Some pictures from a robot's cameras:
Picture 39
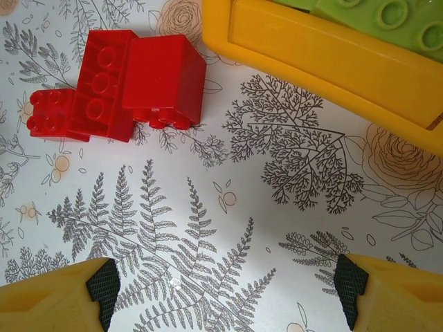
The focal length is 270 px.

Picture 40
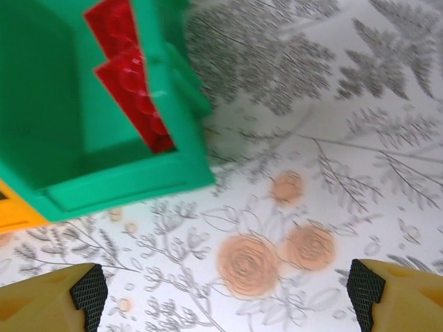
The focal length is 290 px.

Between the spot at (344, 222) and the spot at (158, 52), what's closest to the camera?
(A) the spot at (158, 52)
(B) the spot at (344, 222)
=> A
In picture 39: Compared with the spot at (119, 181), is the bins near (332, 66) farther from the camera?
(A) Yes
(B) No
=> B
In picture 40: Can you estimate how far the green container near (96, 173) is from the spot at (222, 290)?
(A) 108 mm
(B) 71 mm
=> A
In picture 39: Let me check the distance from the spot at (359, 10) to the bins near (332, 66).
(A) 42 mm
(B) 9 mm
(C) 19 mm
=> C
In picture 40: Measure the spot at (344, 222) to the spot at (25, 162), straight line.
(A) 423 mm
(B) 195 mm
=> B
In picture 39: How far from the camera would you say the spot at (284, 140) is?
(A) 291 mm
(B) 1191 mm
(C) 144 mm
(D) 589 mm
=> C
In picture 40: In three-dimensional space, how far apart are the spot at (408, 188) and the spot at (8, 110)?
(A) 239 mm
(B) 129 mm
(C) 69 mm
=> A
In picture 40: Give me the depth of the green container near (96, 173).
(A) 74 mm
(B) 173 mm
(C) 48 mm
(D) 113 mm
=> B
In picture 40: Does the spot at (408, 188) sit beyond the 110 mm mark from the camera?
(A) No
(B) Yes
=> B
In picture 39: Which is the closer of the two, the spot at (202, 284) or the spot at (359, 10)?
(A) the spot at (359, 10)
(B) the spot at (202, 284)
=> A
